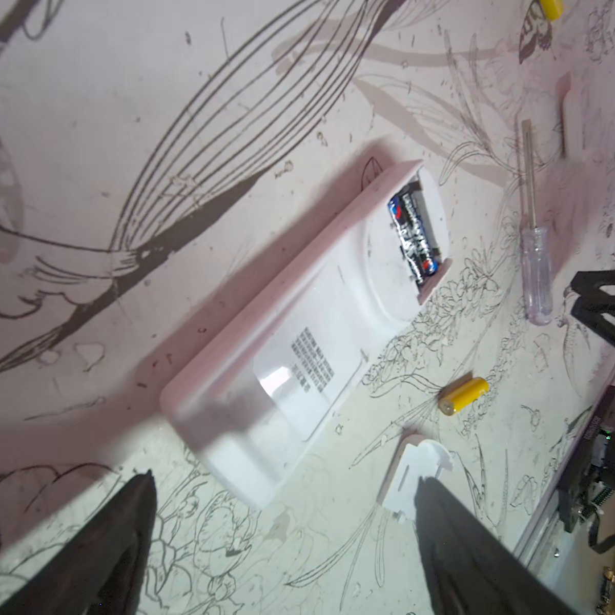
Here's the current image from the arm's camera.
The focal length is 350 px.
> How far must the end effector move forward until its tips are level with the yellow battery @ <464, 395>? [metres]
Something like 0.10 metres.
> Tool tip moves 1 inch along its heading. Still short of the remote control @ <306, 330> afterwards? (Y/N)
Y
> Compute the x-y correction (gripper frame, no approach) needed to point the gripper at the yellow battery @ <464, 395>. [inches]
Move 4 inches right and 2 inches down.
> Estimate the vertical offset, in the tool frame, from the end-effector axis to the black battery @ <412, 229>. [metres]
It's 0.05 metres up in the gripper's frame.
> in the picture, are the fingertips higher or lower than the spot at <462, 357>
In the picture, the fingertips appear lower than the spot at <462, 357>.
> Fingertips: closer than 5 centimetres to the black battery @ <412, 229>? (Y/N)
N
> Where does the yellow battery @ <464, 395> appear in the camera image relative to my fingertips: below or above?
The yellow battery @ <464, 395> appears above the fingertips in the camera image.
